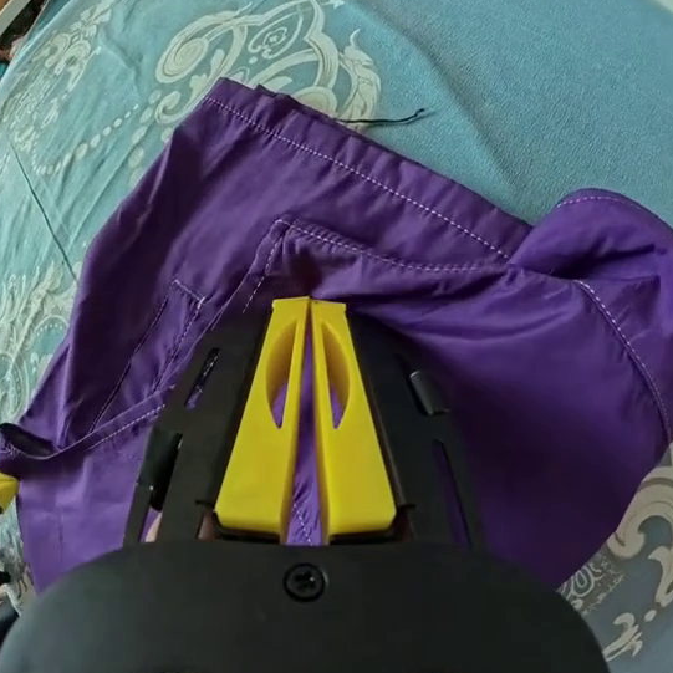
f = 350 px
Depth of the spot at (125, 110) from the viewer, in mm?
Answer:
271 mm
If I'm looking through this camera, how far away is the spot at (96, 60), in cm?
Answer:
29.7 cm
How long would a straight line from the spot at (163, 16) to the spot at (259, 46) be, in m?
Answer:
0.192 m
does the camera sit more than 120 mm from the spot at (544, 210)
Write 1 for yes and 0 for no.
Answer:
1
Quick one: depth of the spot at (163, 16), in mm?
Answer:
275 mm
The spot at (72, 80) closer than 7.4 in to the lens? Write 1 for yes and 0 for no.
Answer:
0
